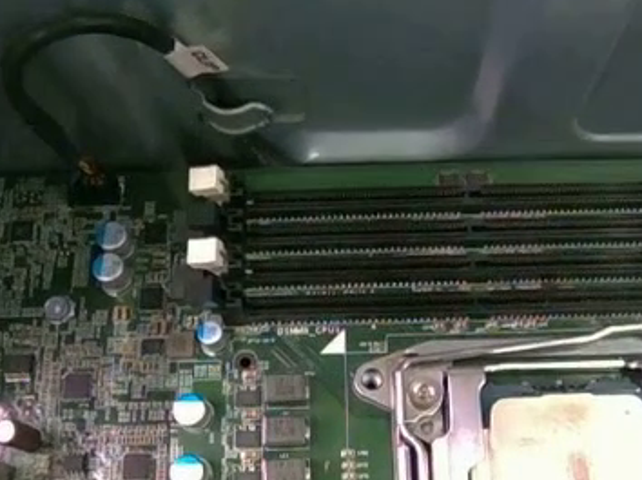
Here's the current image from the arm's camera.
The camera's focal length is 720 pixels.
Q1. So which is further, the spot at [129, 192] or the spot at [236, 2]?
A1. The spot at [129, 192] is deeper.

Q2. Give me the depth of the spot at [211, 176]. Give it in m.
A2. I'd estimate 0.185 m.

Q3. How far is the spot at [236, 2] located from the spot at [153, 129]? Give it in m.
A3. The distance is about 0.046 m.

Q4. Could you work out the distance between the spot at [211, 176] and the spot at [387, 413]? Give it in m.
A4. It's about 0.074 m.

